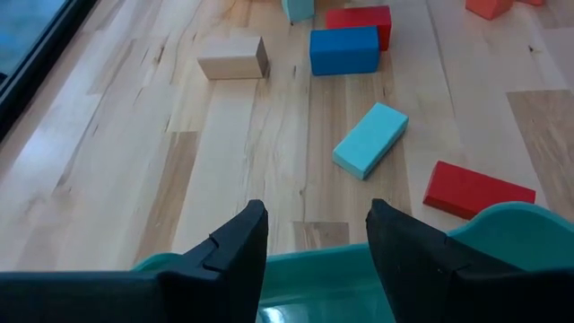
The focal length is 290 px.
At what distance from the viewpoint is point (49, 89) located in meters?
0.336

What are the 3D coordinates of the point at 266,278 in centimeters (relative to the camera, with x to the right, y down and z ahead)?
(-1.3, 6.5, 16.6)

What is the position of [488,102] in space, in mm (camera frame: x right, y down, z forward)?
(163, -51, 236)

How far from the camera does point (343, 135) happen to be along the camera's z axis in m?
0.243

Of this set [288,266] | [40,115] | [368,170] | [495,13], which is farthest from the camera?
[40,115]

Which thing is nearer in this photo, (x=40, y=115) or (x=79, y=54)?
(x=40, y=115)

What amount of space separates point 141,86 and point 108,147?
7.9 centimetres

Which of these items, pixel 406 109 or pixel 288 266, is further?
pixel 406 109

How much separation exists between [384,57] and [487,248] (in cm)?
20.1

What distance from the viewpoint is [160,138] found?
273 millimetres

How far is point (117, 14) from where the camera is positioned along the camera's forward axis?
0.395 m

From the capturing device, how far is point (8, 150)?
0.296 metres

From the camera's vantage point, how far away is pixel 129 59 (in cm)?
34.0

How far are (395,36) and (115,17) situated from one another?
0.366 m

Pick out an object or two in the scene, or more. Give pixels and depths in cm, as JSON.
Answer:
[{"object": "pale wooden block", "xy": [232, 58], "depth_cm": 27.3}, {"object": "red bar", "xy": [474, 190], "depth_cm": 18.8}, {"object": "teal bar", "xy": [369, 139], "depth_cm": 21.9}, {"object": "blue block", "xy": [345, 49], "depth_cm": 25.3}]

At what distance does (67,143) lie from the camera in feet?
0.946

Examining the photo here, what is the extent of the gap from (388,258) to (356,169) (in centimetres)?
12.9

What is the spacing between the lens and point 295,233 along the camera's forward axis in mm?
208
